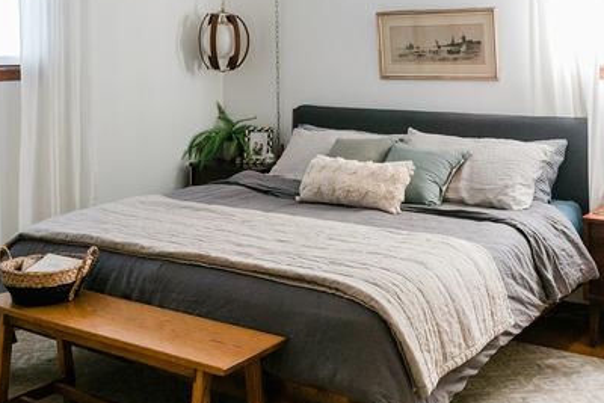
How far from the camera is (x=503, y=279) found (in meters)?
3.45

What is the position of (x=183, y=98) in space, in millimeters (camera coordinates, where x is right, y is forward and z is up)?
(-797, 5784, 695)

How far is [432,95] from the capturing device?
5.10 meters

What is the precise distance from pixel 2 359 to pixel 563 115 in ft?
9.93

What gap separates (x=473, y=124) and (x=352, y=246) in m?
1.75

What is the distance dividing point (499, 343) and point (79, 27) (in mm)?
3016

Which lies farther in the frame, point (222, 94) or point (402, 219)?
point (222, 94)

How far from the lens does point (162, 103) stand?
18.5ft

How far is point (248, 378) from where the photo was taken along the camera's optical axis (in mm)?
2811

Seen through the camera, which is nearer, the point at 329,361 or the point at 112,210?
the point at 329,361

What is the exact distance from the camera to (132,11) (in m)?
5.35

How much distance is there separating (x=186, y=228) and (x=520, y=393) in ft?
5.28

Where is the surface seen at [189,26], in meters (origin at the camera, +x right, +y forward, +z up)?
(-0.75, 5.75, 1.18)

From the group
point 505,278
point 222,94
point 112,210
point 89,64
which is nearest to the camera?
point 505,278

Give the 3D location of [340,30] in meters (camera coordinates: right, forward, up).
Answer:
(0.25, 5.46, 1.10)

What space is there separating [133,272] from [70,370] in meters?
0.67

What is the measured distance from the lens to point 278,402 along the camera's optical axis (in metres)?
2.96

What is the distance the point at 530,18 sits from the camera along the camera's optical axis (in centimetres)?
459

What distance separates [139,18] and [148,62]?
0.28 m

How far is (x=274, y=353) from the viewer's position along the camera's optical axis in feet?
9.50

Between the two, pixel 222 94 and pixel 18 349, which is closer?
pixel 18 349

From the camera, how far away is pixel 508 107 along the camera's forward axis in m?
4.81

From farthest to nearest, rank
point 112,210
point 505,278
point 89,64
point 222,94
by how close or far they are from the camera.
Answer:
point 222,94
point 89,64
point 112,210
point 505,278
